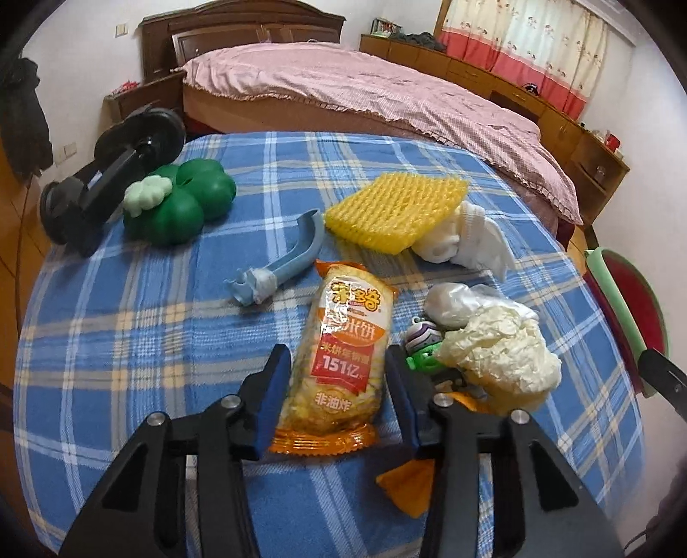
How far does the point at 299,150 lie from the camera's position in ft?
0.84

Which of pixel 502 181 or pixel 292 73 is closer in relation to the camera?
pixel 502 181

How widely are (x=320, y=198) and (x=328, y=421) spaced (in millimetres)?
169

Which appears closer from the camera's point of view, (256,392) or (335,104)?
(256,392)

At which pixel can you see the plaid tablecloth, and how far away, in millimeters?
[129, 343], 113 millimeters

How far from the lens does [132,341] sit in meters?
0.11

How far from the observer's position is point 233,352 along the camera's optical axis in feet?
0.41

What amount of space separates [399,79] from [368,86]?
0.56 m

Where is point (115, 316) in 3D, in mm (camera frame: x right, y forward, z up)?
(-141, 119, -20)

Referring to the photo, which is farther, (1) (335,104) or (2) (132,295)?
(1) (335,104)

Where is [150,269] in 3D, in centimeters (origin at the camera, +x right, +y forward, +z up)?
(-12.8, 14.4, 1.0)

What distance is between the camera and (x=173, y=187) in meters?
0.15

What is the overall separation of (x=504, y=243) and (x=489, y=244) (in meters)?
0.01

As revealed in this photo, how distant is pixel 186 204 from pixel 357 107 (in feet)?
2.52

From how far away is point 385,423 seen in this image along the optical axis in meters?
0.11

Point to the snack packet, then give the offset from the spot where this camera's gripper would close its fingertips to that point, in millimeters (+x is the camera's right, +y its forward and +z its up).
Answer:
(343, 356), offset (1, -21, 4)

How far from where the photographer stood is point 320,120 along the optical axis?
0.78 m

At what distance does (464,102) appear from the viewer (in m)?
1.00

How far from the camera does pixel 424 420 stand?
71mm
